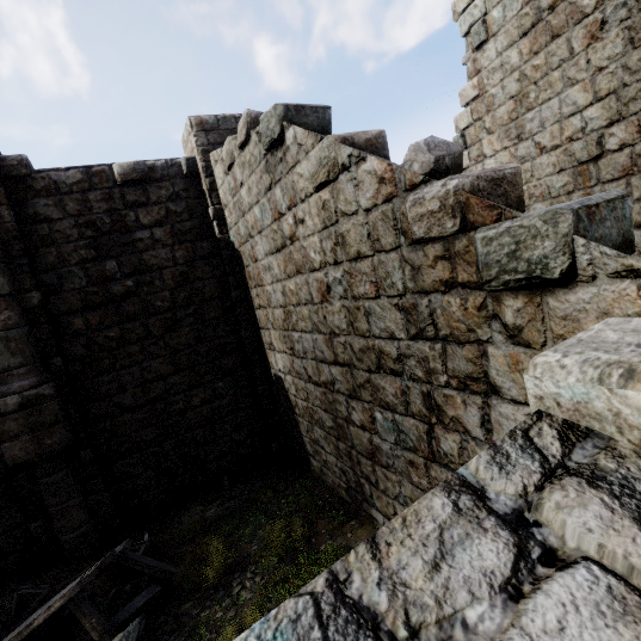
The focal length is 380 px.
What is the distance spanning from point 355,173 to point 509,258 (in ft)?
6.91

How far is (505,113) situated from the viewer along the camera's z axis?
7666 millimetres

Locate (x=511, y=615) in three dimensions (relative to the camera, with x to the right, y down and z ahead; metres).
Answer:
(0.40, 0.62, 0.77)

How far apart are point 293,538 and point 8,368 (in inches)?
237

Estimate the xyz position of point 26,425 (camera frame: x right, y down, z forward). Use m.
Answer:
(-5.38, 1.94, 7.25)

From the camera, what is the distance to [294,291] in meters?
6.46

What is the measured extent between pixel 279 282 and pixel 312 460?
3.96 m

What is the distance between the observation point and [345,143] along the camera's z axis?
4400 millimetres

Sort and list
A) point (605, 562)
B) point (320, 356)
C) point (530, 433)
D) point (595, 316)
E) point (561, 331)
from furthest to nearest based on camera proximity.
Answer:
point (320, 356), point (561, 331), point (595, 316), point (530, 433), point (605, 562)

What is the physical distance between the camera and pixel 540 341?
2671 mm

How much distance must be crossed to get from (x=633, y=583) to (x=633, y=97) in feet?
23.8

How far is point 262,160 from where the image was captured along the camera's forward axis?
628cm

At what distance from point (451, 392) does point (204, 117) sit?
338 inches

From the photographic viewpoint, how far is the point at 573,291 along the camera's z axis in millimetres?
2382

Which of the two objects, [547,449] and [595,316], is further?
[595,316]

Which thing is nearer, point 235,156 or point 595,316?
point 595,316

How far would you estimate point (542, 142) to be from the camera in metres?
7.05

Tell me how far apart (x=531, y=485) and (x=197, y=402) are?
9.06 meters

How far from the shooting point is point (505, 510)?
3.24ft

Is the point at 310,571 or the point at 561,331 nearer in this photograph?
the point at 561,331

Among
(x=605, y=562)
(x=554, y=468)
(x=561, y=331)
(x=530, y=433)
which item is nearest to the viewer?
(x=605, y=562)

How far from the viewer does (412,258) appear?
144 inches

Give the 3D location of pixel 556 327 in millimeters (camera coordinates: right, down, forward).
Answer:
(1623, 50, 2535)
